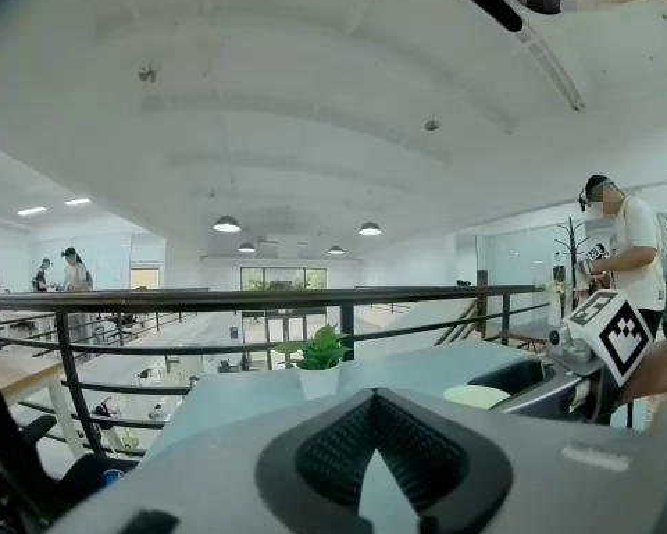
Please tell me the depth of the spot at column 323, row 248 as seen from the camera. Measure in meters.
6.87 metres.
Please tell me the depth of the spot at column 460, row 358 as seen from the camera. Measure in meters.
0.68 metres.
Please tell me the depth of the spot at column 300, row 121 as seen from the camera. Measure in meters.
3.18 metres.
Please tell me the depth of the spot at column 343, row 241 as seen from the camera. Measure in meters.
6.96 metres.
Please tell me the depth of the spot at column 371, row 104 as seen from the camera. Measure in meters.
2.76 metres.
